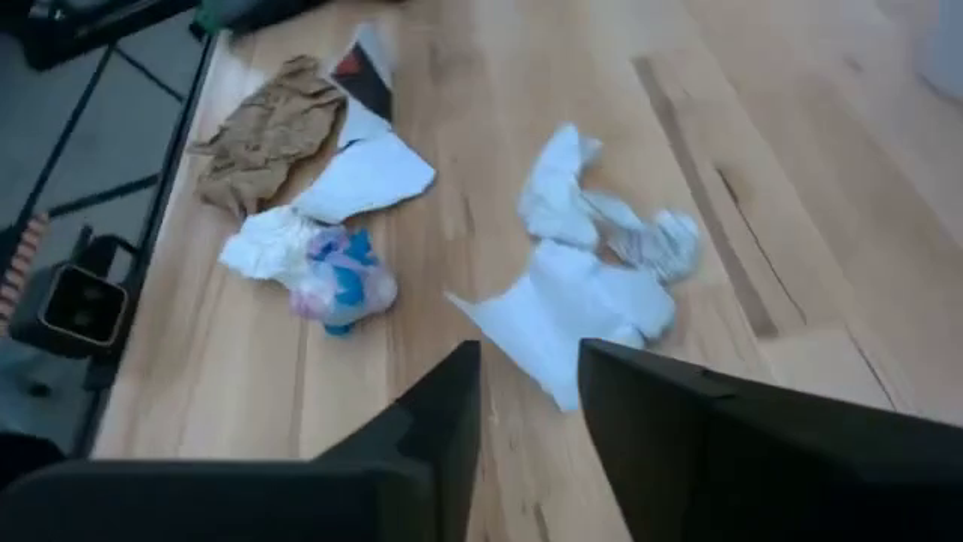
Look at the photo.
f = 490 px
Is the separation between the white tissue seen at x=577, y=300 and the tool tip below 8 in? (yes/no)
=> Yes.
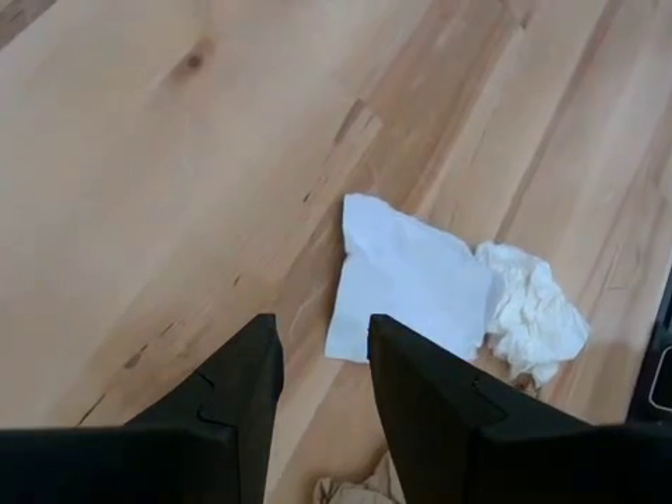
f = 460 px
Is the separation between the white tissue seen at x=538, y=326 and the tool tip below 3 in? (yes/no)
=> No.
